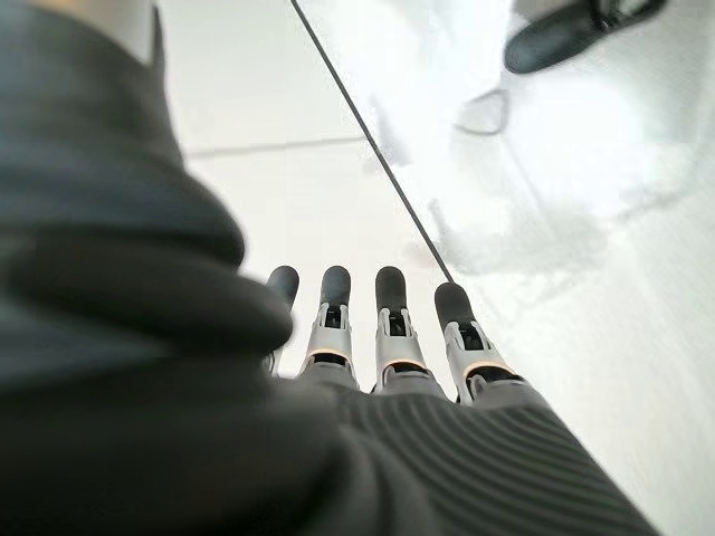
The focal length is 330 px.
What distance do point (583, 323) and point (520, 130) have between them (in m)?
0.321

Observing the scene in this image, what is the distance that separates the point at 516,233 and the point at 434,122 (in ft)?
0.740

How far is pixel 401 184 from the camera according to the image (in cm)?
58.9

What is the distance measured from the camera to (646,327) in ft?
1.640

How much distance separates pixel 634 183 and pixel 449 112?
0.277 m

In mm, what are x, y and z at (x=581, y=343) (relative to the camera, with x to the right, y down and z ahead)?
(406, 119, 540)

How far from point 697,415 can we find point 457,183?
1.712ft

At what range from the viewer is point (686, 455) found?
51.3 cm

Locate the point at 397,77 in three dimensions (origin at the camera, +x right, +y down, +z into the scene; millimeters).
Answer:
(107, -319, 547)

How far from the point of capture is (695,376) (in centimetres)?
48.9

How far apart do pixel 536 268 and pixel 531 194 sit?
0.119 meters

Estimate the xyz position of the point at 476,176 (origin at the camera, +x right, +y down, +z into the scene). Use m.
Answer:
(0.234, -0.152, 0.538)

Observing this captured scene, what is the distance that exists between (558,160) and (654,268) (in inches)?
8.24

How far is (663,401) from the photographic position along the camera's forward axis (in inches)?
20.27

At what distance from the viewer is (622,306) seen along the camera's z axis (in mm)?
505

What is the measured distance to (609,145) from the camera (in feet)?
1.507

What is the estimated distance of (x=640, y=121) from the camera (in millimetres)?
438

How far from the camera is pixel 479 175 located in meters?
0.536
